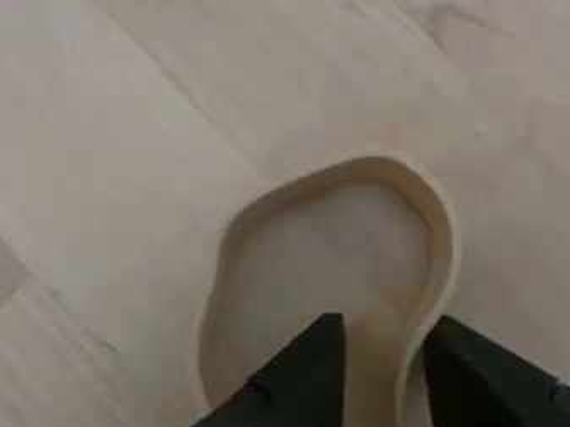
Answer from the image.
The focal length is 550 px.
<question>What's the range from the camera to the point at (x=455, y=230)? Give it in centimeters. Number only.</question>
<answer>10.3</answer>
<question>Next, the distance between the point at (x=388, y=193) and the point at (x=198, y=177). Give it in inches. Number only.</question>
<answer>1.5</answer>
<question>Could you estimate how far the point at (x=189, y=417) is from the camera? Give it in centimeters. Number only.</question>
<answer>10.6</answer>
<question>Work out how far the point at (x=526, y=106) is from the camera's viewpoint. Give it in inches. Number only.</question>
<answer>4.5</answer>
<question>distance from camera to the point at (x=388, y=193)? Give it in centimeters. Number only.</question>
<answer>11.1</answer>
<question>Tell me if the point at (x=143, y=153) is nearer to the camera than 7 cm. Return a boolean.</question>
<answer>False</answer>
